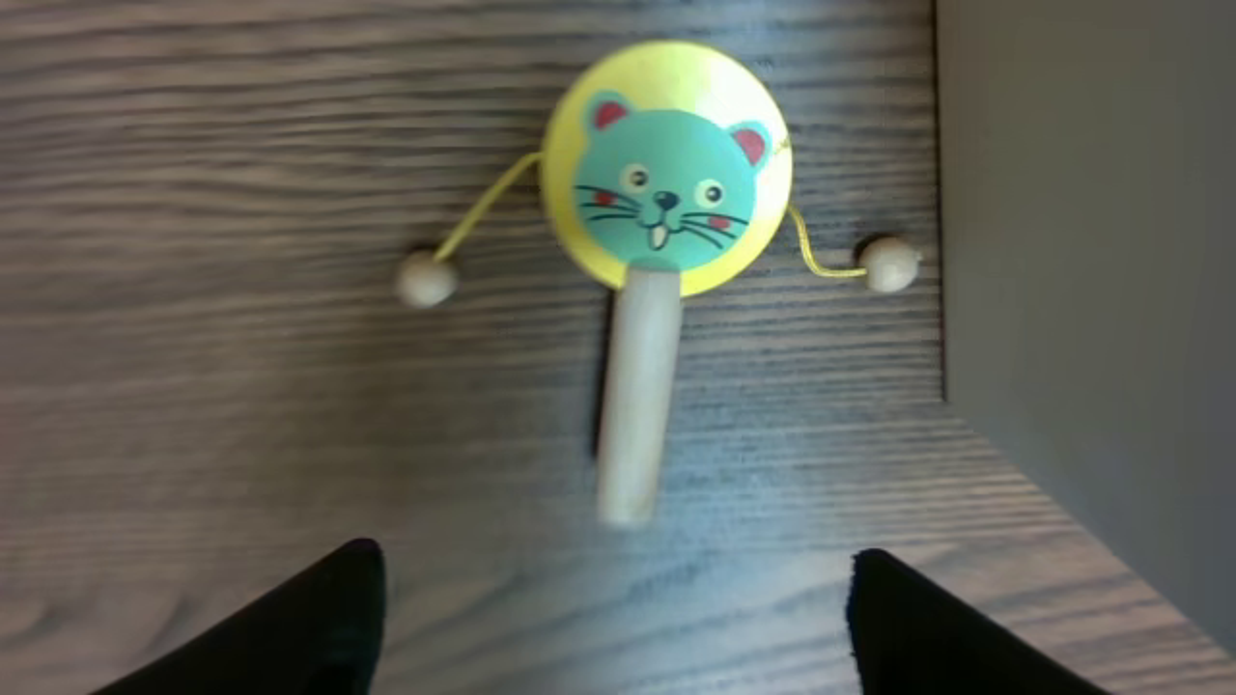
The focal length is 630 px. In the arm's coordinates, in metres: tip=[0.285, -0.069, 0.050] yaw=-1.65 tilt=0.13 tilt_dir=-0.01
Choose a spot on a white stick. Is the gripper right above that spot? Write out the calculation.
White stick: pixel (646, 327)
Going straight down, the gripper lands at: (619, 437)
Gap right in the picture ≈ 0.005 m
Gap up in the picture ≈ 0.025 m
Picture right, in the arm's axes = (cos(yaw), sin(yaw)) = (cos(-1.65), sin(-1.65)) = (-0.079, -0.997)
Picture up, in the arm's axes = (-sin(yaw), cos(yaw)) = (0.997, -0.079)
Move = gap right · picture right + gap up · picture up = 0.005 · (-0.079, -0.997) + 0.025 · (0.997, -0.079) = (0.025, -0.007) m
Goal = tip + move = (0.285, -0.069) + (0.025, -0.007) = (0.310, -0.076) m
Distance to move = √(0.025² + (-0.007)²) = 0.026 m
Lined up (within 0.02 m)? 0.026 ≥ 0.02, so no
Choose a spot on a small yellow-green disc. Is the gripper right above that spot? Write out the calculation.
Small yellow-green disc: pixel (667, 166)
Going straight down, the gripper lands at: (619, 437)
Gap right in the picture ≈ 0.008 m
Gap up in the picture ≈ 0.058 m
Picture right, in the arm's axes = (cos(yaw), sin(yaw)) = (cos(-1.65), sin(-1.65)) = (-0.079, -0.997)
Picture up, in the arm's axes = (-sin(yaw), cos(yaw)) = (0.997, -0.079)
Move = gap right · picture right + gap up · picture up = 0.008 · (-0.079, -0.997) + 0.058 · (0.997, -0.079) = (0.057, -0.013) m
Goal = tip + move = (0.285, -0.069) + (0.057, -0.013) = (0.342, -0.082) m
Distance to move = √(0.057² + (-0.013)²) = 0.058 m
Lined up (within 0.02 m)? 0.058 ≥ 0.02, so no
